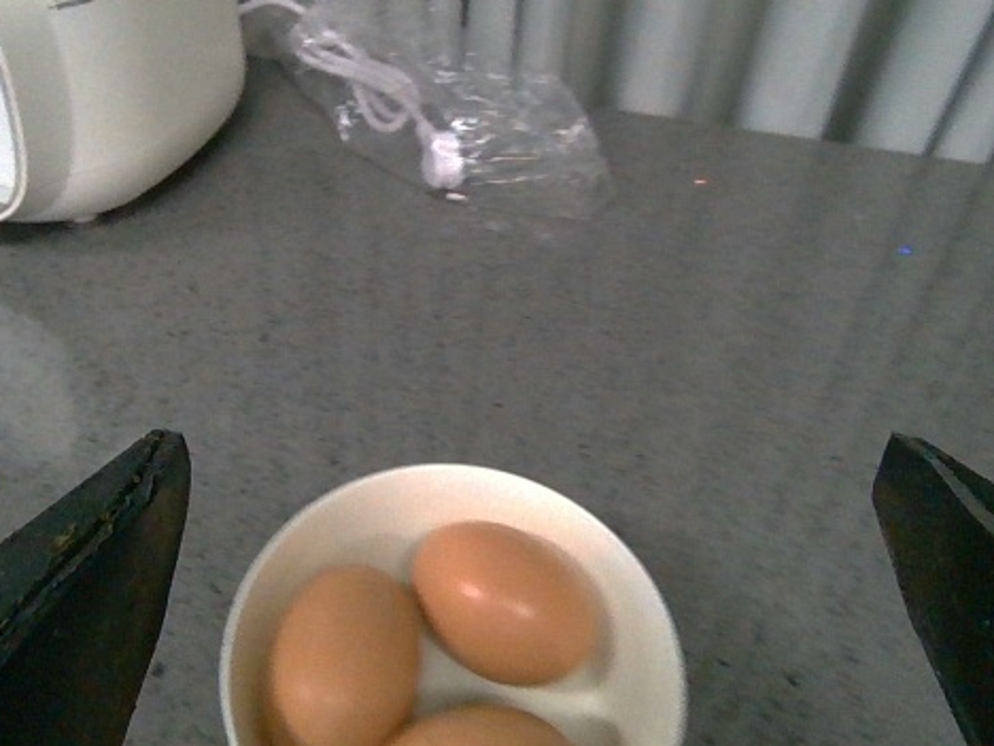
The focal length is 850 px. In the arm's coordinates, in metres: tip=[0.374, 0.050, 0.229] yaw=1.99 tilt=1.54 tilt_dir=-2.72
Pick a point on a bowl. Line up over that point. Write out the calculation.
Bowl: at (621, 706)
Going straight down, the gripper lands: below the picture
Error right in the picture ≈ 0.046 m
Error up in the picture ≈ 0.061 m
Picture right, in the arm's axes = (cos(yaw), sin(yaw)) = (cos(1.99), sin(1.99)) = (-0.407, 0.913)
Picture up, in the arm's axes = (-sin(yaw), cos(yaw)) = (-0.913, -0.407)
Move = error right × picture right + error up × picture up = 0.046 × (-0.407, 0.913) + 0.061 × (-0.913, -0.407) = (-0.074, 0.017) m
Goal = tip + move = (0.374, 0.050) + (-0.074, 0.017) = (0.300, 0.067) m
Length of the move = √((-0.074)² + 0.017²) = 0.076 m
Lined up before the move (within 0.02 m)? 0.076 ≥ 0.02, so no
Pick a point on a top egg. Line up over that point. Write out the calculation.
Top egg: at (512, 608)
Going straight down, the gripper lands: below the picture
Error right in the picture ≈ 0.015 m
Error up in the picture ≈ 0.079 m
Picture right, in the arm's axes = (cos(yaw), sin(yaw)) = (cos(1.99), sin(1.99)) = (-0.407, 0.913)
Picture up, in the arm's axes = (-sin(yaw), cos(yaw)) = (-0.913, -0.407)
Move = error right × picture right + error up × picture up = 0.015 × (-0.407, 0.913) + 0.079 × (-0.913, -0.407) = (-0.078, -0.018) m
Goal = tip + move = (0.374, 0.050) + (-0.078, -0.018) = (0.296, 0.032) m
Length of the move = √((-0.078)² + (-0.018)²) = 0.080 m
Lined up before the move (within 0.02 m)? 0.080 ≥ 0.02, so no
